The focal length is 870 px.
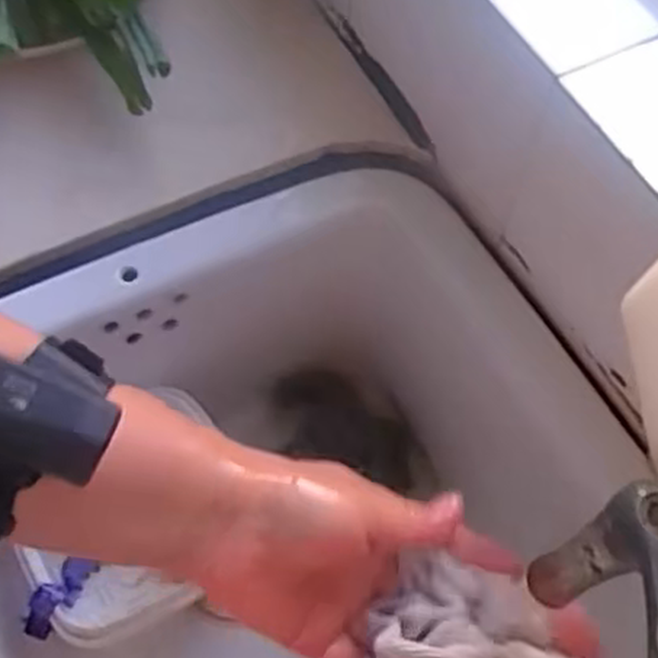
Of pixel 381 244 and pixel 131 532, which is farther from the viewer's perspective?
pixel 381 244

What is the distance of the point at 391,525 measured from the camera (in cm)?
40.2

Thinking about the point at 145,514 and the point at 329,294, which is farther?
the point at 329,294

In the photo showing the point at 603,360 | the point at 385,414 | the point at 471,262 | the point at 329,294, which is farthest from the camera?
the point at 385,414

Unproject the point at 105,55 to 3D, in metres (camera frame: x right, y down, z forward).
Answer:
(-0.142, -0.174, 0.539)

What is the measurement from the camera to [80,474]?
34.2 centimetres

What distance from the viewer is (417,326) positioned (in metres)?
0.58

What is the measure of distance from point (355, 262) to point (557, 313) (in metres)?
0.13

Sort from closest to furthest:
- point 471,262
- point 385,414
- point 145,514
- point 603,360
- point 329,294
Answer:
point 145,514, point 603,360, point 471,262, point 329,294, point 385,414

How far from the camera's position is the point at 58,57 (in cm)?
58.0

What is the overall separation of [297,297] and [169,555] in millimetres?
238

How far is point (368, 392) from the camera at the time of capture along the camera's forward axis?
0.64 m

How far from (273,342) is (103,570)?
18.5 cm

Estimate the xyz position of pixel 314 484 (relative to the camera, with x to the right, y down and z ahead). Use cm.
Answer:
(-0.6, 6.8, 39.6)

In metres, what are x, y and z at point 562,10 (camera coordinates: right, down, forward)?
(0.187, -0.254, 0.670)

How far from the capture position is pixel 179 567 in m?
0.38

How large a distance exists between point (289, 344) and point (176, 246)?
0.13 metres

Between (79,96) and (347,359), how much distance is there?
0.861 ft

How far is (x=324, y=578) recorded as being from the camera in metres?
0.40

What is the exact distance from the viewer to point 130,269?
519mm

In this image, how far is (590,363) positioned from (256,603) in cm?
22.1

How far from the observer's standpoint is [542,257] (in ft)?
1.65

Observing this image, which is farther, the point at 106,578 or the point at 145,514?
the point at 106,578
